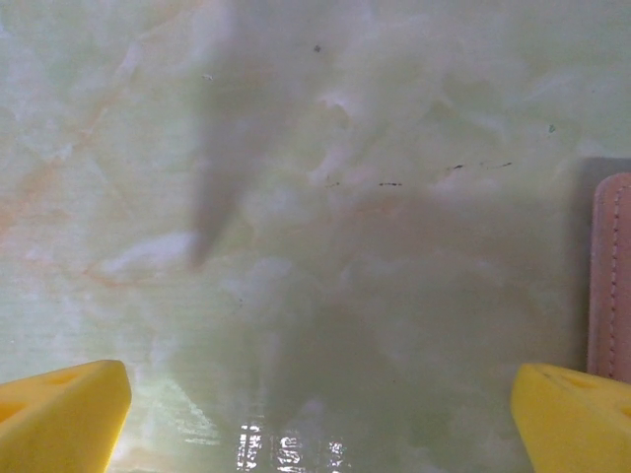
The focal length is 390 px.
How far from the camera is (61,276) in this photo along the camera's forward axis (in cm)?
11.0

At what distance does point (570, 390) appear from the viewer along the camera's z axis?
0.074 meters

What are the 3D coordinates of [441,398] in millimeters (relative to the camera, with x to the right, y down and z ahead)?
(32, 41, 97)

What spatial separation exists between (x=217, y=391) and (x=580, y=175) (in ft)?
0.351

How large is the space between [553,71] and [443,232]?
4.7cm

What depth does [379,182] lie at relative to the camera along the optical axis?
3.88 inches

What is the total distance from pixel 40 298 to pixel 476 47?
0.448 ft

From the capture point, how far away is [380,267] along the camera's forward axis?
0.323 feet

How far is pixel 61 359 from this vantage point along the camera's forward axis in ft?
0.359

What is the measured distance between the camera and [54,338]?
0.110m

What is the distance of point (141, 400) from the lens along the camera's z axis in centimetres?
10.6

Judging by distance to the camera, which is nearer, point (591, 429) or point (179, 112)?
point (591, 429)

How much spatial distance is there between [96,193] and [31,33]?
51 mm

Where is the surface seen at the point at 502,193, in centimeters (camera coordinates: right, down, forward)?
(4.6, -1.0, 9.5)

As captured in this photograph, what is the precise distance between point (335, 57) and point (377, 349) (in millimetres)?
76

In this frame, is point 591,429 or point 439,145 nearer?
point 591,429

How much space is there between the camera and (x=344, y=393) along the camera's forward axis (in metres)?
0.100

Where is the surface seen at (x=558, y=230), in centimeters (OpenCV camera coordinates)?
(5.9, -0.1, 9.3)

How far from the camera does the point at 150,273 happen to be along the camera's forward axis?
0.106m

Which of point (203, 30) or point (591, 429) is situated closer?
point (591, 429)
